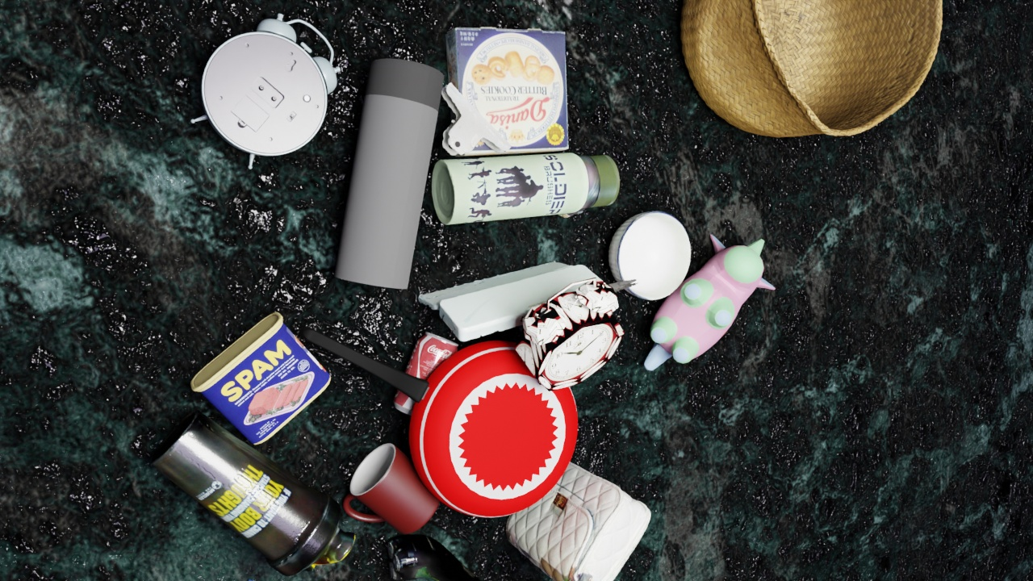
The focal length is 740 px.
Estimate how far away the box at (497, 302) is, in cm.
88.1
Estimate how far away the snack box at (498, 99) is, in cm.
89.5
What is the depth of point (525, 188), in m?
0.87
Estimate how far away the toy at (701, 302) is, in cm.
103.6
